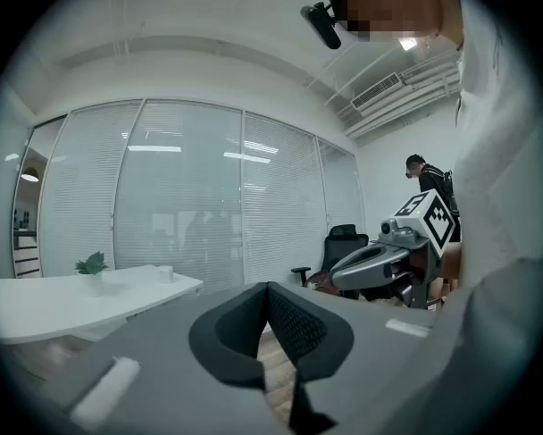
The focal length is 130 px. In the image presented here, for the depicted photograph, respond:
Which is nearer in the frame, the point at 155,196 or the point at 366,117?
the point at 155,196

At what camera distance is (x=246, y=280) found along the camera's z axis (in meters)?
1.11

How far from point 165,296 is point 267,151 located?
57.01 inches

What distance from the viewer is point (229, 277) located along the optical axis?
1063 mm

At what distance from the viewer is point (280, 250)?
131.1cm

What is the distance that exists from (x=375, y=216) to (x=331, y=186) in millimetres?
1186

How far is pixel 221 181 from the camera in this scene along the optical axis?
110.5 centimetres

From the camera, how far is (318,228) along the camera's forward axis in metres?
1.58

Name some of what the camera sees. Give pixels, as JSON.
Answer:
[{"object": "potted plant", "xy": [93, 266]}]

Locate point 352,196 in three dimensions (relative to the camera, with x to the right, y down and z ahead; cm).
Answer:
(135.5, -35.8, 205.8)

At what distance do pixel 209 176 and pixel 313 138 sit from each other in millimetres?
1566

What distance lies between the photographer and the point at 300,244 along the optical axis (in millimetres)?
1433

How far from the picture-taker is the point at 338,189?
1.88 m

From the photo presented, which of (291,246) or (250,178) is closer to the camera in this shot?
(250,178)

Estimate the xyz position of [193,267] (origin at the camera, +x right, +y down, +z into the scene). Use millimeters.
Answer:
(-617, 399, 941)

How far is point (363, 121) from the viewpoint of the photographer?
1.94 m

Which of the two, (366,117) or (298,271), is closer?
(298,271)

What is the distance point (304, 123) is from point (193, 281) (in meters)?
2.21
